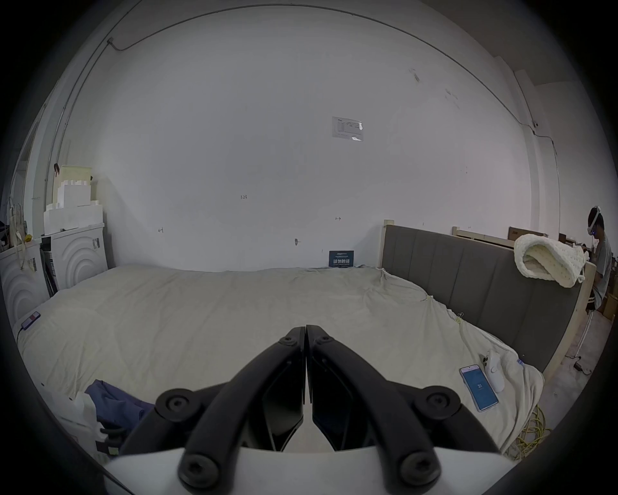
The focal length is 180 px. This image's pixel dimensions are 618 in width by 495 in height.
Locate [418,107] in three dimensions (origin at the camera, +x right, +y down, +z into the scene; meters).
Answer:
(0.941, -1.209, 1.082)

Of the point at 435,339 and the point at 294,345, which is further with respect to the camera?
the point at 435,339

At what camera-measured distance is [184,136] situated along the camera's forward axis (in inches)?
36.27

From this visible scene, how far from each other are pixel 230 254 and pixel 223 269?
0.372ft

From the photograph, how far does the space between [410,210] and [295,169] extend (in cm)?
90.3

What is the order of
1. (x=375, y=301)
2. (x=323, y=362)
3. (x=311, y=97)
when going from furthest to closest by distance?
(x=311, y=97)
(x=375, y=301)
(x=323, y=362)

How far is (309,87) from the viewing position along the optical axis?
3.192ft

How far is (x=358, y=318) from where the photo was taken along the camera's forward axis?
1.975 ft

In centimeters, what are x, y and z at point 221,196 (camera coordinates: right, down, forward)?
(-56.0, -32.9, 105.6)

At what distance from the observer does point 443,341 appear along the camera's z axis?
41.8cm

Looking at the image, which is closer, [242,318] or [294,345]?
[294,345]

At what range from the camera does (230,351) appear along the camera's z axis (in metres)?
0.421

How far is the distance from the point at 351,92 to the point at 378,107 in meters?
0.232

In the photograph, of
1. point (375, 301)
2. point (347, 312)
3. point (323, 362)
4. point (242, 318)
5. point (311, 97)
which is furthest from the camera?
point (311, 97)

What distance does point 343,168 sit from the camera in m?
1.131

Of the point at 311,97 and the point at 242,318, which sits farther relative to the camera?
the point at 311,97

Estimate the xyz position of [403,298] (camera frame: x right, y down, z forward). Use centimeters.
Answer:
(40.5, 21.9, 70.8)

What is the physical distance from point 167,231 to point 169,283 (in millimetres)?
464

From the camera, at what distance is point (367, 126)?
1086mm

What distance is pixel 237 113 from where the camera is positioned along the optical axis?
3.128ft

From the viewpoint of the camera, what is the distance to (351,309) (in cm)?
66.0

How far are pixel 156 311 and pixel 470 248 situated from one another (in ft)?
3.948

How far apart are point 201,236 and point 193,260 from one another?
18.4cm
